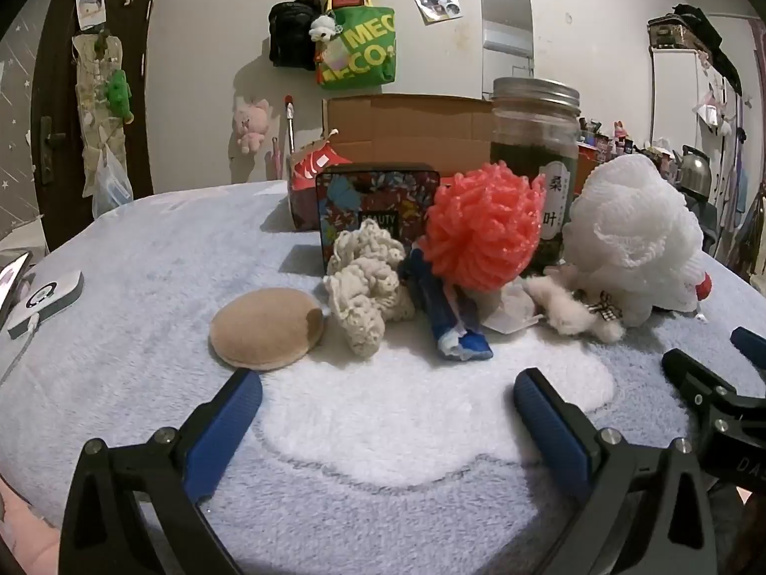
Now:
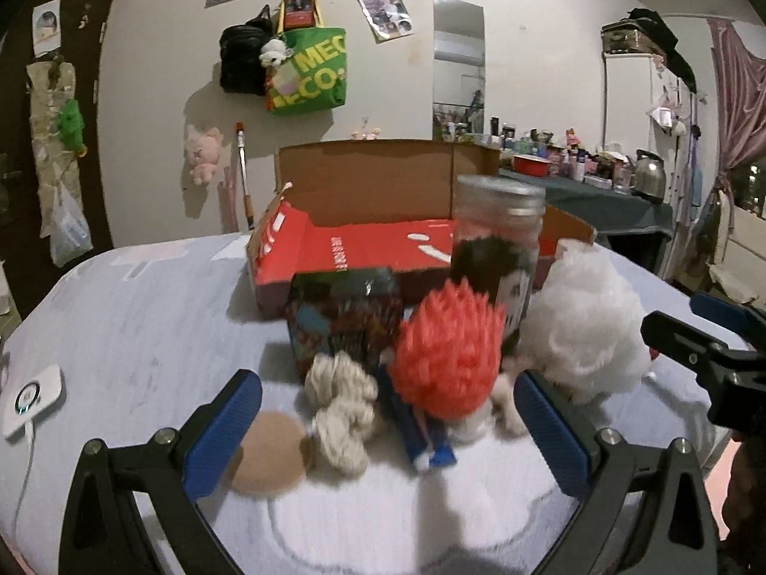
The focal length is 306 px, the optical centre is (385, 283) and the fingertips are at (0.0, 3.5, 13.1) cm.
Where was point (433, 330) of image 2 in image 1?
[468, 177]
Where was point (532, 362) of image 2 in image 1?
[577, 269]
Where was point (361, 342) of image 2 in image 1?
[393, 225]
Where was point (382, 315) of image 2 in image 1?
[416, 195]
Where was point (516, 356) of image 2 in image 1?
[559, 265]
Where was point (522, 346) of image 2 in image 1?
[565, 251]
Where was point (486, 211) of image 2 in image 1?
[519, 104]
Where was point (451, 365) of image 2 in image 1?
[485, 200]
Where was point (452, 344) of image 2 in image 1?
[487, 181]
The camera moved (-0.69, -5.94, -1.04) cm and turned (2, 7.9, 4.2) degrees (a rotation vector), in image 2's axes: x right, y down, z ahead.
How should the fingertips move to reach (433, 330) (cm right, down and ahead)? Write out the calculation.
Same point in image 1: (468, 177)
Lens distortion: small
Without the rotation = (468, 177) rotated by (-2, -7.9, -4.2) degrees = (416, 187)
Parallax in y = 187 - 330 = -143 px
Pixels from centre = 187 - 283 = -96 px
Depth = (focal length * move down - pixels from centre * move ahead) / parallax = (306 * (-5.94) - (-96) * (-1.04)) / (-143) = (-1817.64 - 99.84) / (-143) = -1917.48 / (-143) = 13.4 cm
Right of the camera = (x - centre x) * depth / focal length = (433 - 385) * 13.4 / 306 = 2.1 cm
Down from the camera = (y - centre y) * depth / focal length = (330 - 283) * 13.4 / 306 = 2.1 cm
Offset = (right, down, depth) - fingertips = (2.1, 2.1, 13.4) - (0.0, 3.5, 13.1) = (2.1, -1.4, 0.3) cm
Would closing now pinch that exact spot? maybe
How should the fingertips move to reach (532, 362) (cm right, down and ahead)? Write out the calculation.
Same point in image 1: (577, 269)
Lens distortion: too large to triangulate
Depth by eye ≈ 16.2 cm
Right of the camera ≈ 8.7 cm
Down from the camera ≈ 4.7 cm
Offset = (right, down, depth) - fingertips = (8.7, 4.7, 16.2) - (0.0, 3.5, 13.1) = (8.7, 1.2, 3.1) cm
Would closing now pinch that exact spot? no
